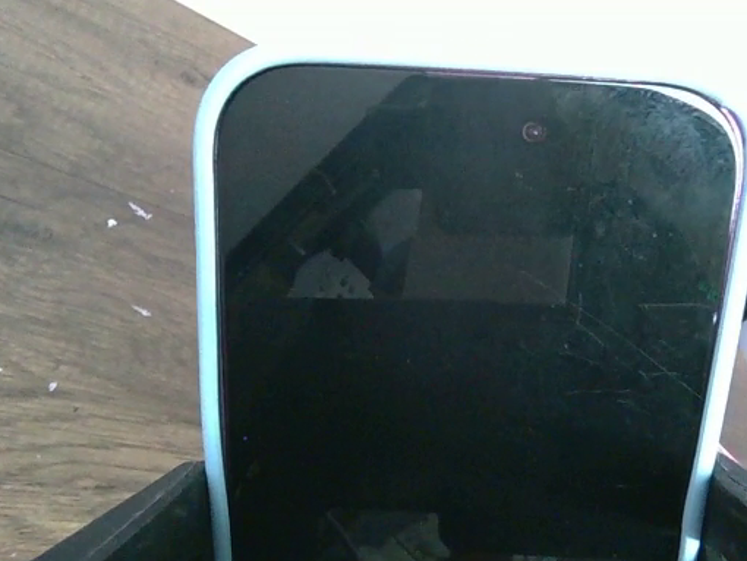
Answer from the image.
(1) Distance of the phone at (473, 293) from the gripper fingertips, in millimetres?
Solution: 38 mm.
